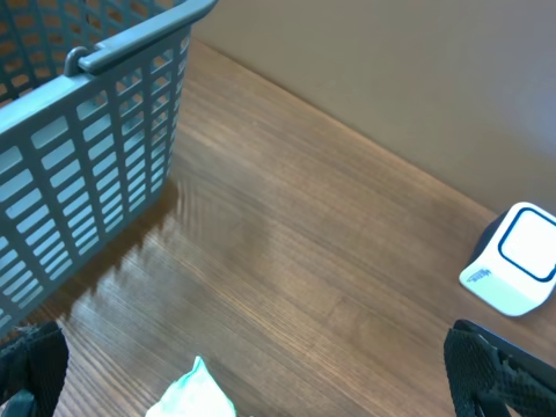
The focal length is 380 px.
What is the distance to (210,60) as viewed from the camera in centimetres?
69.1

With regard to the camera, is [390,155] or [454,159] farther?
[390,155]

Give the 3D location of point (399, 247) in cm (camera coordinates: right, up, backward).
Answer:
(17.1, -5.5, -54.2)

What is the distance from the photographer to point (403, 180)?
62.0cm

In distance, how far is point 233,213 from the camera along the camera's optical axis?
514mm

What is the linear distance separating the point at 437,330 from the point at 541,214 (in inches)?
8.20

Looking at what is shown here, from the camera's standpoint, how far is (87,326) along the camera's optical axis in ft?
1.289

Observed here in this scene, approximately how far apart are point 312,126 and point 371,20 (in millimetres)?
185

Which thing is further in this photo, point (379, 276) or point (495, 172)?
point (495, 172)

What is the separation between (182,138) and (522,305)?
0.517m

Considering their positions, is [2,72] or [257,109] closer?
[2,72]

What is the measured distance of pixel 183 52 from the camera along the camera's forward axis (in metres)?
0.317

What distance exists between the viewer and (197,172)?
54.0 centimetres

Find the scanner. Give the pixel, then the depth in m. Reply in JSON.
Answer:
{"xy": [520, 257], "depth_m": 0.486}

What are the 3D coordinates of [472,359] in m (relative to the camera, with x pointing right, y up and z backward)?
(0.044, -0.034, -0.086)

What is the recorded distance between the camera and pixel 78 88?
21.4 cm

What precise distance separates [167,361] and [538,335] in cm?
47.5

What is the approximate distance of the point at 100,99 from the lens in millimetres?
254
